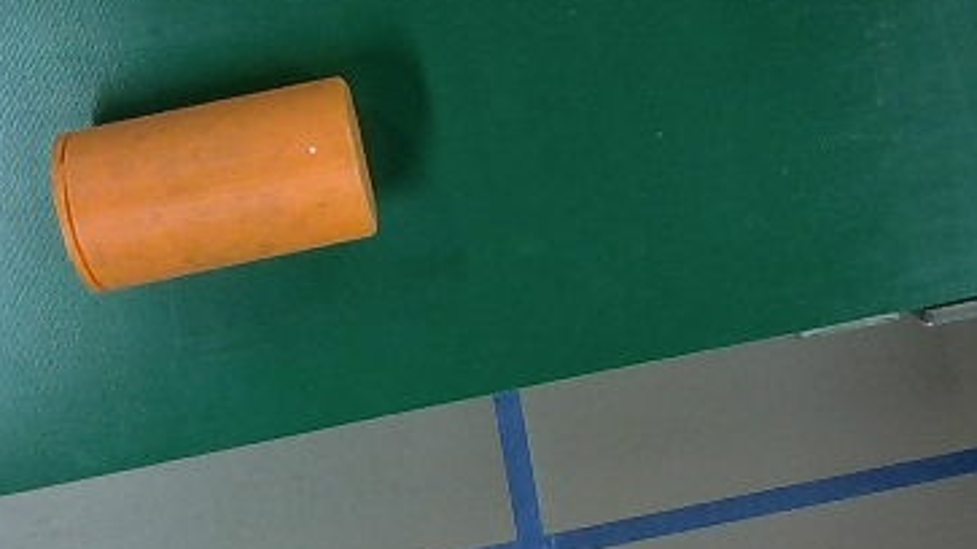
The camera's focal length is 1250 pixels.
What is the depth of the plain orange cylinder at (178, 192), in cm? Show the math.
Physical size ≈ 8.1 cm
Endpoints: (61, 218), (361, 154)
Size in pixels = √((361 - 61)² + (218 - 154)²) = 307 px
Distance = focal length × physical size / size in pixels = 1250 × 8.1 / 307 = 33.0 cm
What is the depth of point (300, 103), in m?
0.336
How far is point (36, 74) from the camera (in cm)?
35.8
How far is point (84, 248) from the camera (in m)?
0.332
